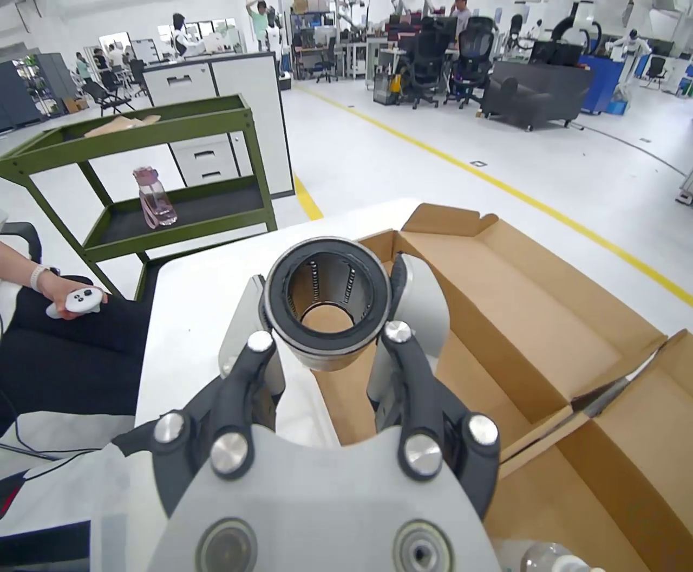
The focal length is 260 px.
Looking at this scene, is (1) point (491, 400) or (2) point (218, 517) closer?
(2) point (218, 517)

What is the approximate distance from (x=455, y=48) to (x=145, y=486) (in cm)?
498.5

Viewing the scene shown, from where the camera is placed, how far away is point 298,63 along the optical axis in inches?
193.87

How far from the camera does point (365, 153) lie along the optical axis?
7.906 feet

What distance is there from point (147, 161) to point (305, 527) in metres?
3.521

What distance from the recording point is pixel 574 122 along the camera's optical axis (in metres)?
2.718

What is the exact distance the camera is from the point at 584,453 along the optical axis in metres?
0.225

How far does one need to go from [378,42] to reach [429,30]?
1058 mm

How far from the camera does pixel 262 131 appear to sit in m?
1.656

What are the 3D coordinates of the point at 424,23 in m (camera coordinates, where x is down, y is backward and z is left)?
(-3.265, -3.127, -1.092)

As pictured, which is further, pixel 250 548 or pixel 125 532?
pixel 125 532

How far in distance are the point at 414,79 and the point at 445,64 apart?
0.592 m

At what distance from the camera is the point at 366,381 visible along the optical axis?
1.064 ft

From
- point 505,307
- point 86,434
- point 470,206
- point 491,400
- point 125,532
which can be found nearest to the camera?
point 125,532

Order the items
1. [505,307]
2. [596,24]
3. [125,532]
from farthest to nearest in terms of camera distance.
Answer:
[596,24]
[505,307]
[125,532]

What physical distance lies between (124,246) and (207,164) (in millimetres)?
1111

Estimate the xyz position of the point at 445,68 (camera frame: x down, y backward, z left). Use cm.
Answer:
(-296.2, -353.3, -151.6)

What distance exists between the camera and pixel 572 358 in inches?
10.90

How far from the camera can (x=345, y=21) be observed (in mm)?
4764

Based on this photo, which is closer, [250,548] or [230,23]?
[250,548]

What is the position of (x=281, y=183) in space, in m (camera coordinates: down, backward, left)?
(-0.680, -1.915, 0.434)

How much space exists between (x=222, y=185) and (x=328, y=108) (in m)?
3.362

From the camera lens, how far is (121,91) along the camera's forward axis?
4270mm
